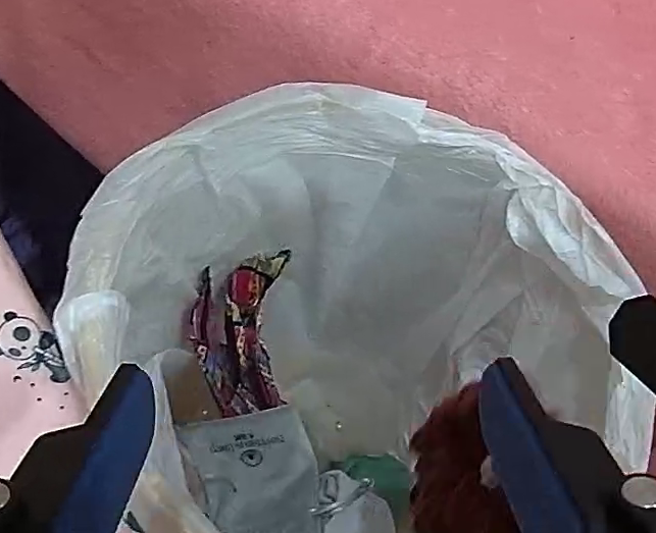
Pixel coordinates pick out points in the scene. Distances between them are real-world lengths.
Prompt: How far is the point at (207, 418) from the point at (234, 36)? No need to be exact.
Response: Around 23 cm, point to point.

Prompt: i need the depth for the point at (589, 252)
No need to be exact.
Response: 29 cm.

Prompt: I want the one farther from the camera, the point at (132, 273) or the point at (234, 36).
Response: Farther: the point at (234, 36)

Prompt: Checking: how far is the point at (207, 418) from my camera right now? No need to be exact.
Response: Close to 38 cm.

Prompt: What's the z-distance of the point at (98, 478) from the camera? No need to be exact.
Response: Close to 9 cm.

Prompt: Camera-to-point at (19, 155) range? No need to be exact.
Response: I'd say 60 cm.

